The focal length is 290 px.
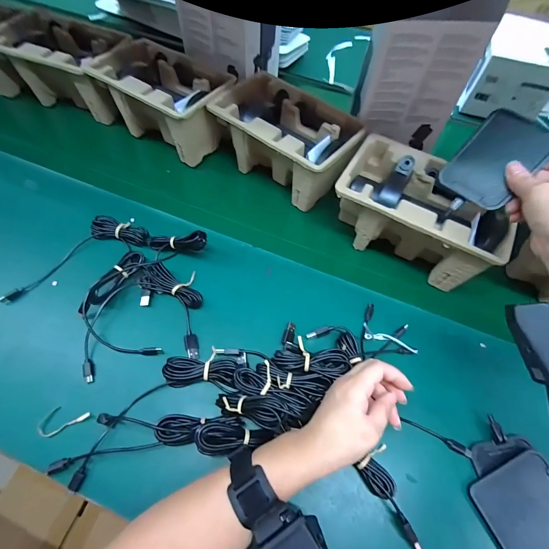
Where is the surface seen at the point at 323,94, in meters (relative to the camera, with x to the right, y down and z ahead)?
(0.120, -0.444, 0.725)

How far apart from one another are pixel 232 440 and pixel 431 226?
0.340m

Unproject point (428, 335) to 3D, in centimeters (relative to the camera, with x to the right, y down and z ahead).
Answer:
(22.4, 8.8, 42.6)

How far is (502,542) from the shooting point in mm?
292

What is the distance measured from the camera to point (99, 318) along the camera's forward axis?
1.229 ft

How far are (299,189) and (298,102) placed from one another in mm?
154

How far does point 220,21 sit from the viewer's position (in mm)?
512

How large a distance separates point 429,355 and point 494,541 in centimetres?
19.7

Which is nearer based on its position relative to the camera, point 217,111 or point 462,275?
point 462,275

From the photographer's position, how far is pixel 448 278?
419 mm

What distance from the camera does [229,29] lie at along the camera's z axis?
51.4 cm

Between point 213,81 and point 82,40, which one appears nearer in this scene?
point 213,81

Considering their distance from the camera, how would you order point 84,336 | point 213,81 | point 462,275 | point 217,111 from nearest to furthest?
1. point 84,336
2. point 462,275
3. point 217,111
4. point 213,81

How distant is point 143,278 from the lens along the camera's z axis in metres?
0.404

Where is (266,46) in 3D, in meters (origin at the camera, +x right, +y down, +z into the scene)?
(-0.015, -0.437, 0.564)

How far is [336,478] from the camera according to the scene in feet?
1.028

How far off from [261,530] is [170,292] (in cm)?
28.0

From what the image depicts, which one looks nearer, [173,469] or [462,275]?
[173,469]

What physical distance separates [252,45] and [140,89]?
0.225 meters

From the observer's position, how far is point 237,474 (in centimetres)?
25.8

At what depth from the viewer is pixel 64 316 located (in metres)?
0.373

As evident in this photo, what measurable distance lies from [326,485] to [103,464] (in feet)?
0.773

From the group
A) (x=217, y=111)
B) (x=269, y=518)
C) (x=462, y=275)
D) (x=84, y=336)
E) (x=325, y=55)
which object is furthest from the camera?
(x=325, y=55)
